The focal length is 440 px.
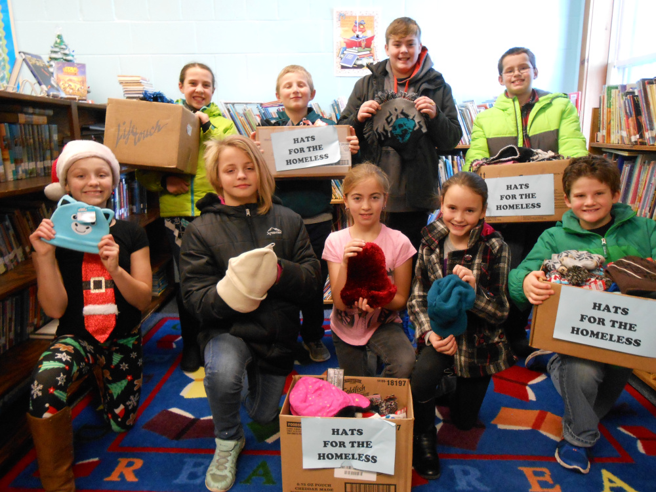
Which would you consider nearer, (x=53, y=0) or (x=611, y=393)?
(x=611, y=393)

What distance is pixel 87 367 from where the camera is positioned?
5.32ft

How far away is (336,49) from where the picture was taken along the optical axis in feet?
10.2

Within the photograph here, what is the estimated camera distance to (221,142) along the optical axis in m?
1.65

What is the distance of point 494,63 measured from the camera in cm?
317

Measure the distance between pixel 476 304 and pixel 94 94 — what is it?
301 cm

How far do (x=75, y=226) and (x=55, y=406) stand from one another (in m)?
0.60

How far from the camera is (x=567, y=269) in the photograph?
1.49m

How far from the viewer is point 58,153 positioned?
2320 millimetres

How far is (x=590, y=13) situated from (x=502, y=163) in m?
1.89

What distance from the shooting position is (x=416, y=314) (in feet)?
5.50

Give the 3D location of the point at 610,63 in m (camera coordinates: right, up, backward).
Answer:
(1.97, 1.27, -3.04)

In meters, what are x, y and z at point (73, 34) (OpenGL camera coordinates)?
(-1.77, 1.47, -3.04)

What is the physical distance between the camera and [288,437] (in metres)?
1.31

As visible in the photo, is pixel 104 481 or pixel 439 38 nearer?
pixel 104 481

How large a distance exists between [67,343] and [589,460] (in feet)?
6.32

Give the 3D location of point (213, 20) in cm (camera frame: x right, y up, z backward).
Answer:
(-80, 158, -306)

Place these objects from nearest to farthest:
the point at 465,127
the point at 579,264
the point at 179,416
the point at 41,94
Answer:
the point at 579,264
the point at 179,416
the point at 41,94
the point at 465,127

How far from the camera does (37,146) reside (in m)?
2.14

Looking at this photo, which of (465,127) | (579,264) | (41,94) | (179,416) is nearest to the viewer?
(579,264)

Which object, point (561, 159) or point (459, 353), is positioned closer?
point (459, 353)

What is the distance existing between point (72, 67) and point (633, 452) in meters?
3.35

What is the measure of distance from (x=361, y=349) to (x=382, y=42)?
2320 millimetres
